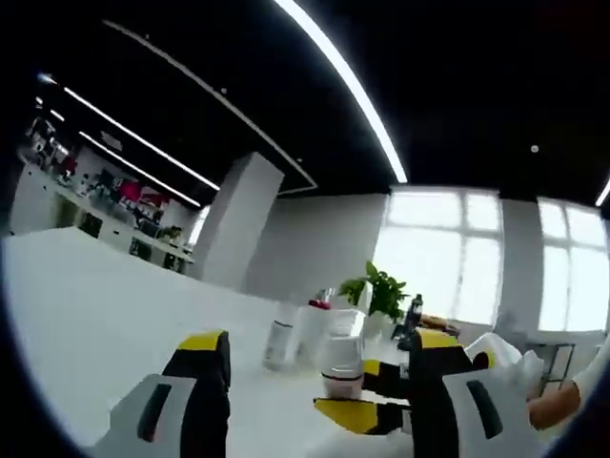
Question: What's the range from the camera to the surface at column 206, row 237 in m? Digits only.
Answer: 2.59

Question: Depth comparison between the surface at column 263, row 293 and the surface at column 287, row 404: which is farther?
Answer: surface at column 263, row 293

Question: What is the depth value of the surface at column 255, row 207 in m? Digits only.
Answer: 2.92

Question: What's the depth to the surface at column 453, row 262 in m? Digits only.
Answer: 1.96

